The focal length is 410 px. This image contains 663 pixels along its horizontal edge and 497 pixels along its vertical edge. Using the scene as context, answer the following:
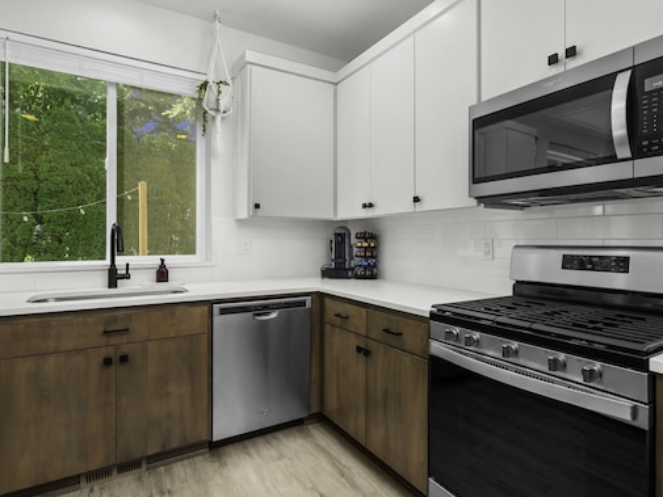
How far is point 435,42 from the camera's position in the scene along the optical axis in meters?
2.09

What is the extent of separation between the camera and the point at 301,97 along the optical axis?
9.48 ft

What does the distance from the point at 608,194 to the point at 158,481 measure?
2402 mm

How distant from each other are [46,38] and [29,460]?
224 centimetres

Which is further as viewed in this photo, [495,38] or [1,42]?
[1,42]

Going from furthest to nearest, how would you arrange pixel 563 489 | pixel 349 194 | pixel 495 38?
1. pixel 349 194
2. pixel 495 38
3. pixel 563 489

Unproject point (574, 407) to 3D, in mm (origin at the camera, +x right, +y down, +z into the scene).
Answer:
(696, 453, 1169)

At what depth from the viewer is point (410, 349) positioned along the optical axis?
184 centimetres

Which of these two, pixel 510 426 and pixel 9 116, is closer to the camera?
pixel 510 426

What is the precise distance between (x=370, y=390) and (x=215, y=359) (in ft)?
2.86

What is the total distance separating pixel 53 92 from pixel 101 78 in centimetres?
28

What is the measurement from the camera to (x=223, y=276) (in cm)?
296

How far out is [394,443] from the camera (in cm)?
196

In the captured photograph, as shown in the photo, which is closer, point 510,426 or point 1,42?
point 510,426

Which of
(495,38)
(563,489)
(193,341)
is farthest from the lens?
(193,341)

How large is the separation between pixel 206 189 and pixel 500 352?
2296mm

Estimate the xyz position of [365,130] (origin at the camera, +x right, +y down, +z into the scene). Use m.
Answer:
(0.23, -0.78, 2.68)

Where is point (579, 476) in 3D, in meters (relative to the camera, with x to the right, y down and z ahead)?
(0.70, 0.65, 1.16)

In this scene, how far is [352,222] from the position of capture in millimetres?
3360

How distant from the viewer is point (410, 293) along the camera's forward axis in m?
2.26

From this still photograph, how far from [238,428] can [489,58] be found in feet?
7.63

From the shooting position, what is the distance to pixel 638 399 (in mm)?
1020

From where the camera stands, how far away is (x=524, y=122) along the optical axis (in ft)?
5.21
